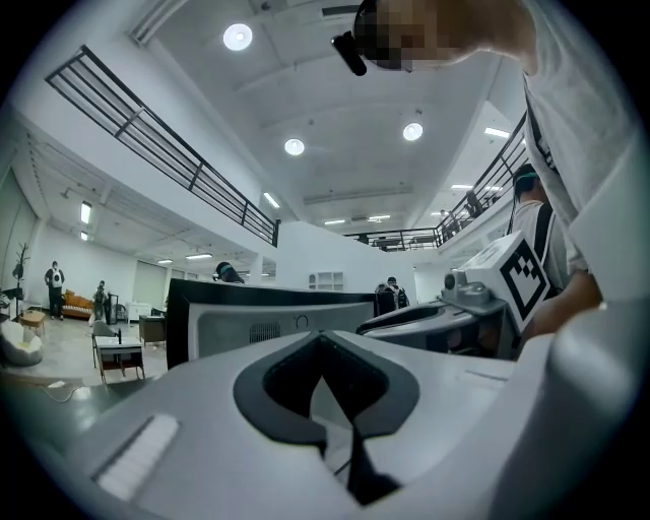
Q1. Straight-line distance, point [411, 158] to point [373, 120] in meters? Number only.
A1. 2.09

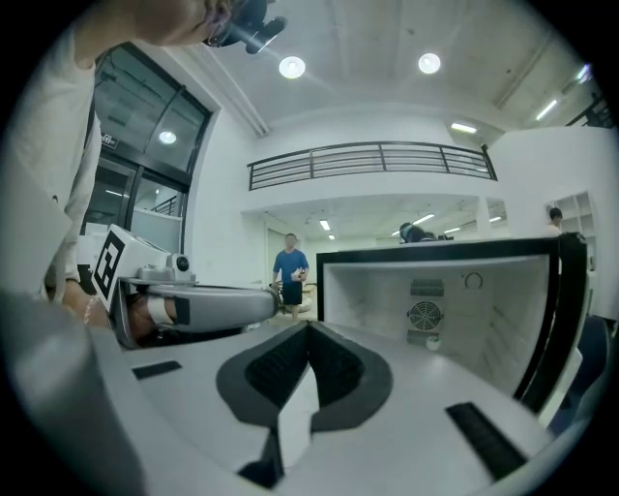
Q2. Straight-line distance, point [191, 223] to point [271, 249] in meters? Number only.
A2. 2.92

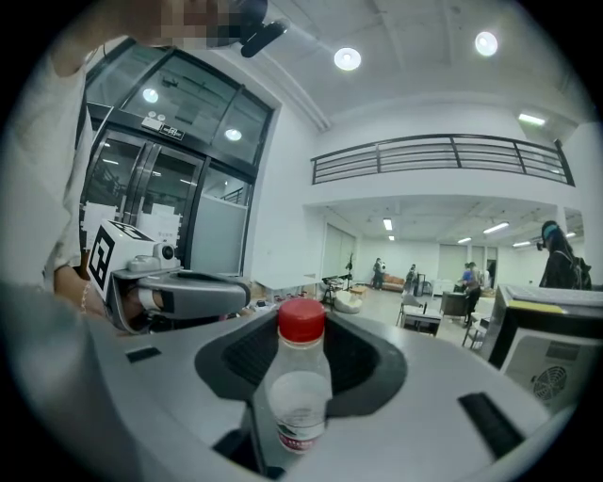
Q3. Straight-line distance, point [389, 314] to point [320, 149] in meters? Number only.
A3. 5.05

